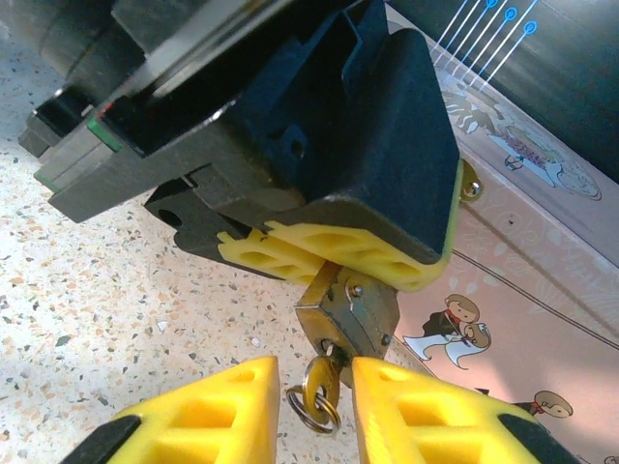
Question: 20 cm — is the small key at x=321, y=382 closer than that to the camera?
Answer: Yes.

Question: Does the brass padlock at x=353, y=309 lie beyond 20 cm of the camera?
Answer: No.

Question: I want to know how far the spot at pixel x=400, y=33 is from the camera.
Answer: 9.0 cm.

